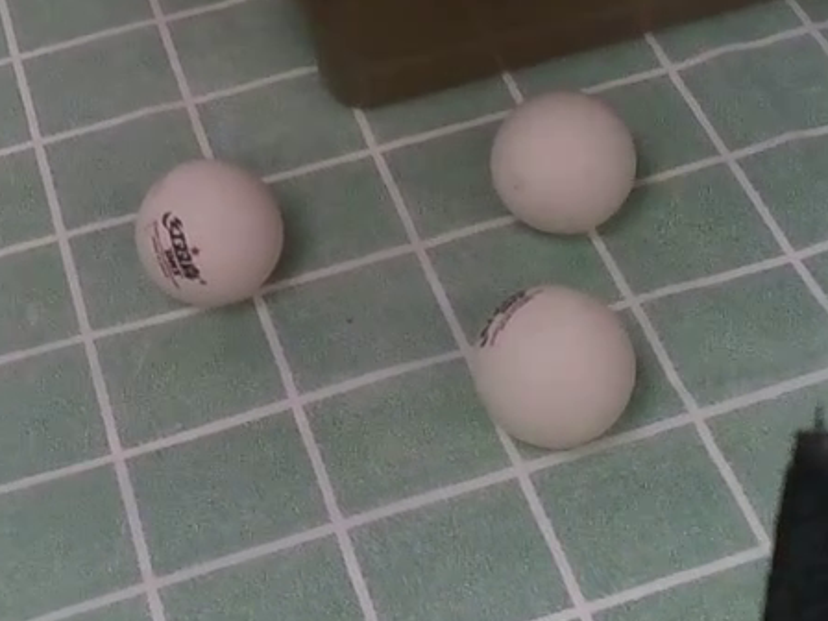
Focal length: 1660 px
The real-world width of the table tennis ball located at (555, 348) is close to 38 mm.
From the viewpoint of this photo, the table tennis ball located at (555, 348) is 401 mm away.
